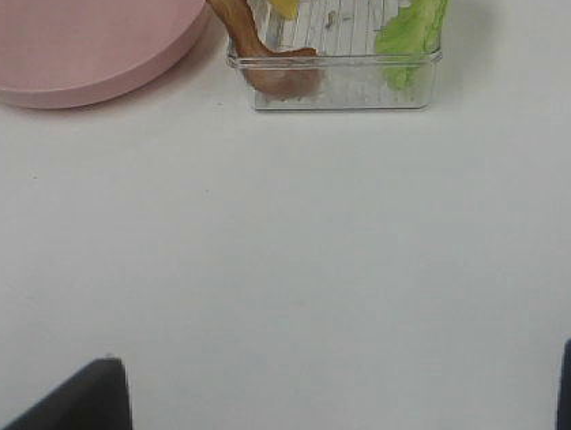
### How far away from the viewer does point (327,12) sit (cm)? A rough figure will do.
50

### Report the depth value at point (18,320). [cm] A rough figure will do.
39

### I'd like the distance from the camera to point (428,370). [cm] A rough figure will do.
33

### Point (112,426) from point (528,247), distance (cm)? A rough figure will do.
30

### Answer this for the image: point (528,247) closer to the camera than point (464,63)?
yes

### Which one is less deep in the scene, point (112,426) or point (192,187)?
point (112,426)

